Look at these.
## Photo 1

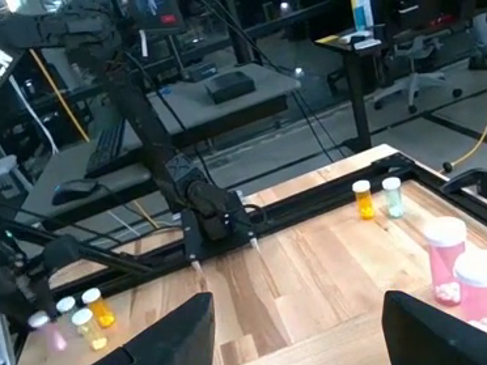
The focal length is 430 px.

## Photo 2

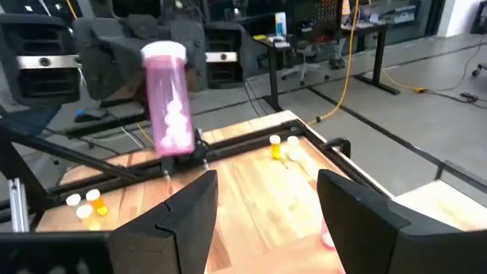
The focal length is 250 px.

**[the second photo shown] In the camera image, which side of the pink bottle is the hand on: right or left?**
right

